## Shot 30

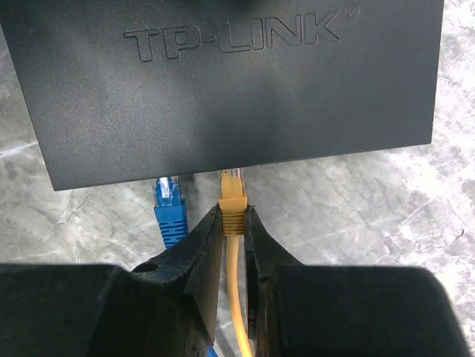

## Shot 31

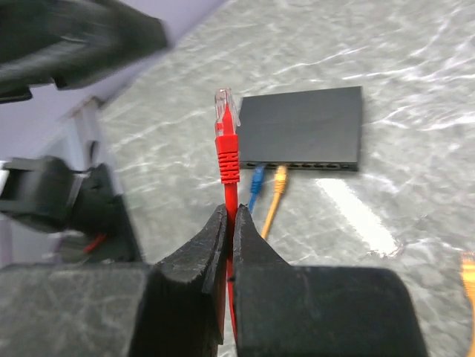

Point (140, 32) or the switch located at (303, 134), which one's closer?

Point (140, 32).

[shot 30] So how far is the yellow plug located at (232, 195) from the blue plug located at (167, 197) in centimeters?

2.9cm.

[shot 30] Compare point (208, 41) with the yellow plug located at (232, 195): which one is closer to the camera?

Point (208, 41).

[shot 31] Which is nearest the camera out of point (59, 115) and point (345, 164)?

Point (345, 164).

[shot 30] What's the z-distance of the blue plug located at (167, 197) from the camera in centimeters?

13.0cm.

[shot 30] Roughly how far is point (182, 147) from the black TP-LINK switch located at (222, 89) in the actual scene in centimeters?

2.7cm.

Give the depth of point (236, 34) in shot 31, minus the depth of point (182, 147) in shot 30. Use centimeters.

39.3cm.

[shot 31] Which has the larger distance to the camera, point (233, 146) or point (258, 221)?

Point (258, 221).

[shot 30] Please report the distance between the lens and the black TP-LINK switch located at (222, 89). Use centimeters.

11.0cm.

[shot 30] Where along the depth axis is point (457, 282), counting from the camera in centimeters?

17.9cm.

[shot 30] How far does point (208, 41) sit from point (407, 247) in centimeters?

15.4cm.

